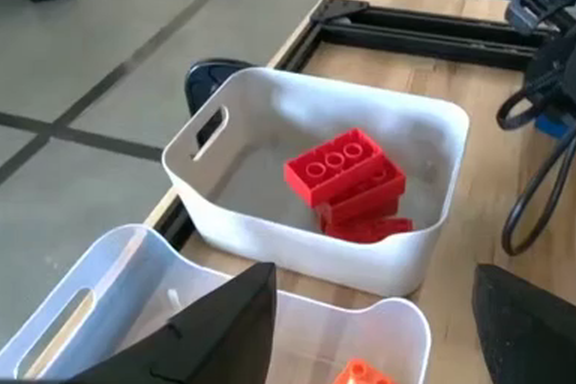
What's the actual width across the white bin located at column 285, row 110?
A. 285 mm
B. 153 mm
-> B
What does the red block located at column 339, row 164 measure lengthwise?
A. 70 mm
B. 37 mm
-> A
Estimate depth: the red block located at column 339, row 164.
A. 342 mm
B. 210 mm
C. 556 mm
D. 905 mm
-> A
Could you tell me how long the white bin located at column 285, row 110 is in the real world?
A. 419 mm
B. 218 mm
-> B
